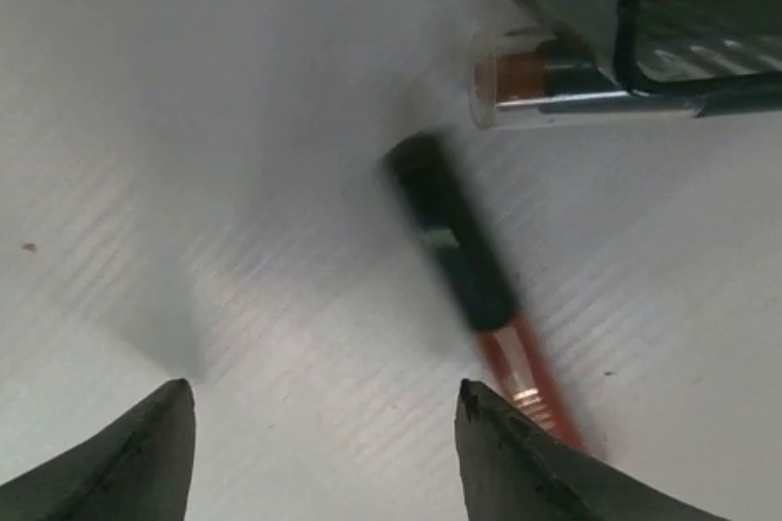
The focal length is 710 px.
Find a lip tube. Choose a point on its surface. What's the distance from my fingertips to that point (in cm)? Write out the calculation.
Where the fingertips would meet: at (323, 397), depth ~ 14.9 cm
Lip tube: at (417, 161), depth ~ 13.1 cm
Forward = object depth - fingertip depth = 13.1 - 14.9 = -1.8 cm
Right of the fingertips ~ 1.8 cm
Down from the fingertips ~ -4.6 cm
Total distance = sqrt(forward**2 + right**2 + down**2) = sqrt((-1.8)**2 + 1.8**2 + (-4.6)**2) = 5.3 cm
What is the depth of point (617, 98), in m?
0.12
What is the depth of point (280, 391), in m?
0.16
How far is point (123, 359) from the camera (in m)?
0.15
